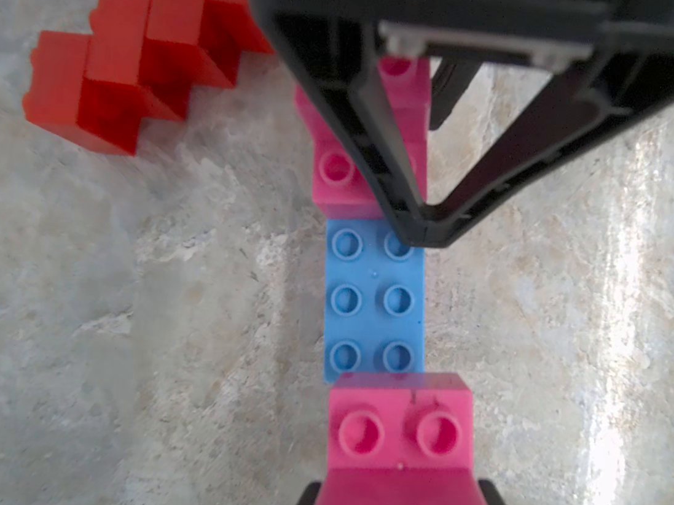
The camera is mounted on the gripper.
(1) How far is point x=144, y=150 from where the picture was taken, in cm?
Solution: 19.1 cm
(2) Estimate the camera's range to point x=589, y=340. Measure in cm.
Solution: 14.9 cm
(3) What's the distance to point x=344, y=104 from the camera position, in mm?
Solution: 70 mm
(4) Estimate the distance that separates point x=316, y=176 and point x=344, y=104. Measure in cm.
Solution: 4.6 cm
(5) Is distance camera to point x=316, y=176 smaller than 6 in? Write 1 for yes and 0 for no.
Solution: 1
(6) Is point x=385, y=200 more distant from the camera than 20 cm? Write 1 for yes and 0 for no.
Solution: 0
